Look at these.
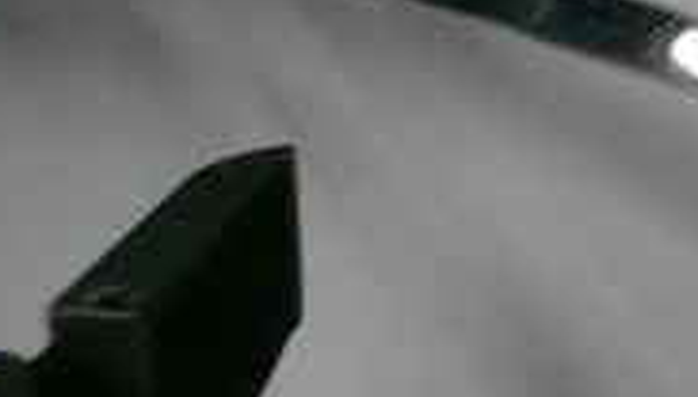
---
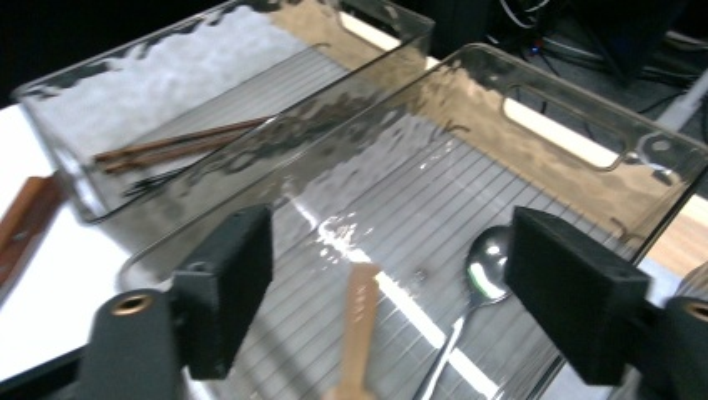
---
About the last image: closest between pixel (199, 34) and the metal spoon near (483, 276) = the metal spoon near (483, 276)
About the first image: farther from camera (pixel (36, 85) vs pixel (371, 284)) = pixel (36, 85)
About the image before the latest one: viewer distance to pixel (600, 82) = 21 cm
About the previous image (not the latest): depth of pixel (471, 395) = 17 cm
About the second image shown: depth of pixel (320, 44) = 39 cm
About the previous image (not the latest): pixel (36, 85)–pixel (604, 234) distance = 18 cm
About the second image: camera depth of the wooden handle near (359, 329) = 20 cm
